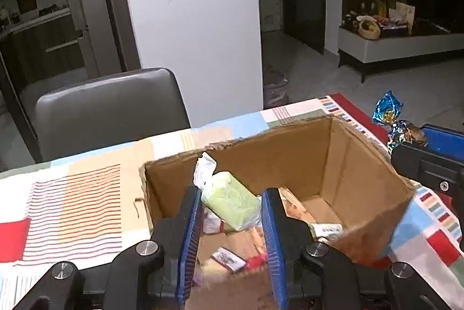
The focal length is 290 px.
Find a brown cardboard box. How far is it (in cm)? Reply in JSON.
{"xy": [344, 181], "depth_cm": 34.4}
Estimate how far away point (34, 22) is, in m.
2.477
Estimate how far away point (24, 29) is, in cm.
245.7
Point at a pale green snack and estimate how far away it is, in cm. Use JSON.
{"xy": [230, 200], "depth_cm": 11.5}
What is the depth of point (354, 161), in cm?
31.4
